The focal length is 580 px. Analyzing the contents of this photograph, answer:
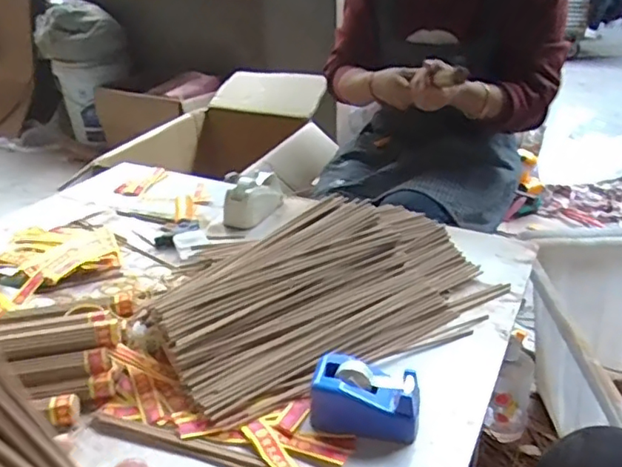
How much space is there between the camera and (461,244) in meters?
0.798

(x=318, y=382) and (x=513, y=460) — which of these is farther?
(x=513, y=460)

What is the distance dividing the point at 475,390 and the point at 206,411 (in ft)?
0.883

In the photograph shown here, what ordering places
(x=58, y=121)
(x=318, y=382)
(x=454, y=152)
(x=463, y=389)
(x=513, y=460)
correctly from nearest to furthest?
(x=318, y=382) < (x=463, y=389) < (x=513, y=460) < (x=454, y=152) < (x=58, y=121)

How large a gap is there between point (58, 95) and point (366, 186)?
1817 millimetres

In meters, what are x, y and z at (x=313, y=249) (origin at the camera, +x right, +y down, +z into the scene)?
(0.003, 0.019, 0.692)

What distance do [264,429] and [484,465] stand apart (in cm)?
61.4

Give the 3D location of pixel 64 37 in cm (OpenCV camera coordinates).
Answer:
(-94.1, -74.9, 222.0)

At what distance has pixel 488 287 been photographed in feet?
2.434

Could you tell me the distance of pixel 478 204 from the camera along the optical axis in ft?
3.407

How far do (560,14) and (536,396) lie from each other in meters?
0.733

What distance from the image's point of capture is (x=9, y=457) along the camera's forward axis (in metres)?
0.183

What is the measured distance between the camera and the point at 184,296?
617 mm

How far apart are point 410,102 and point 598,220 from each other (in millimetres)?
1010

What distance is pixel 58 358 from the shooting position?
564mm

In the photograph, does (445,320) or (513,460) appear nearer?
(445,320)

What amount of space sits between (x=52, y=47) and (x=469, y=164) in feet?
6.027

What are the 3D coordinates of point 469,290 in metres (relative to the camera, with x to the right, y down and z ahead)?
(0.201, 0.073, 0.735)

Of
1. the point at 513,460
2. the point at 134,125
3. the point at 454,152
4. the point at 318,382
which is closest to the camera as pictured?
the point at 318,382

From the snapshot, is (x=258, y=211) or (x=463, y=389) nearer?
(x=463, y=389)

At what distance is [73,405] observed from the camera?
0.556 meters

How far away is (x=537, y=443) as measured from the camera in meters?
1.053

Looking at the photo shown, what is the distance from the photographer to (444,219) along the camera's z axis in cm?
98.6
